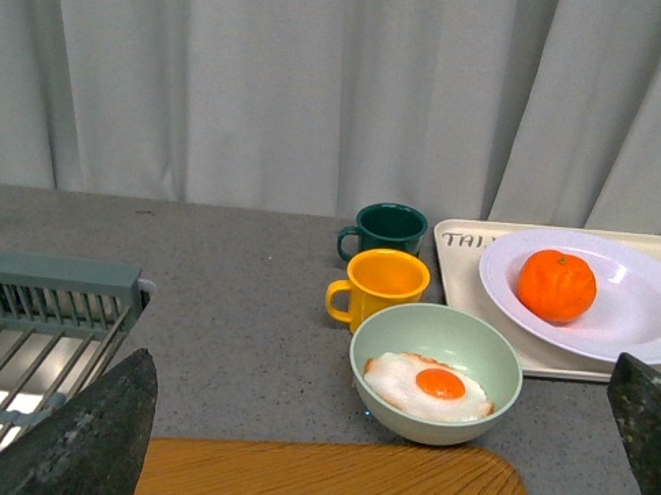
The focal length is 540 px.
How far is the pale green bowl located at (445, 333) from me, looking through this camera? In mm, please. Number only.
479
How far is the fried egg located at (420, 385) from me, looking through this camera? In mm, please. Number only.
438
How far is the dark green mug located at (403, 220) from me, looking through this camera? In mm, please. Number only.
603
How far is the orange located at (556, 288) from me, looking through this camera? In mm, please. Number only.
524
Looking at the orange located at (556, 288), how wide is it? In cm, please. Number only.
7.3
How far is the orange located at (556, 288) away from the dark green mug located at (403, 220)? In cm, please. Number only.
17.5
